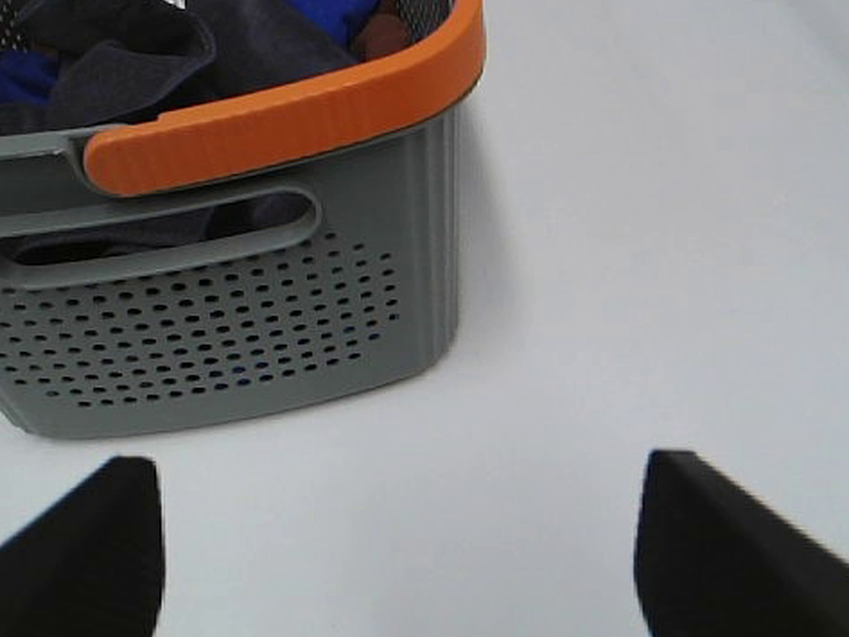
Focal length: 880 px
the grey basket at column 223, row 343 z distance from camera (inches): 14.8
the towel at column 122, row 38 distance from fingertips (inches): 14.9
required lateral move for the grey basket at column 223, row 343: left
